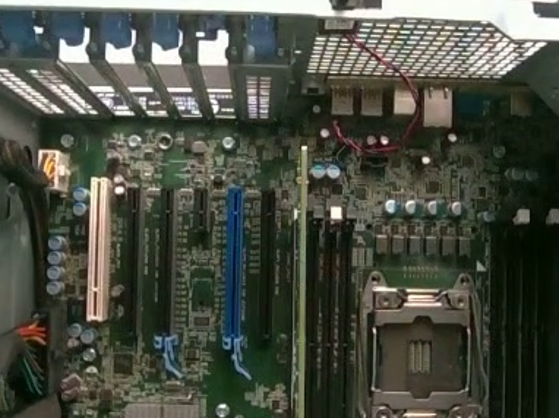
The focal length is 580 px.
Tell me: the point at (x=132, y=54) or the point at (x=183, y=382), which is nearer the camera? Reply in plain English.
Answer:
The point at (x=132, y=54), I think.
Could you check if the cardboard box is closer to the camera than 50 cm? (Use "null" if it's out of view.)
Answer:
null
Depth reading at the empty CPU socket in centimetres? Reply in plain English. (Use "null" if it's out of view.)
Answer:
Approximately 35.4 cm.
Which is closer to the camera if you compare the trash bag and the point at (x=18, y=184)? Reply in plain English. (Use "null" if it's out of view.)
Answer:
null
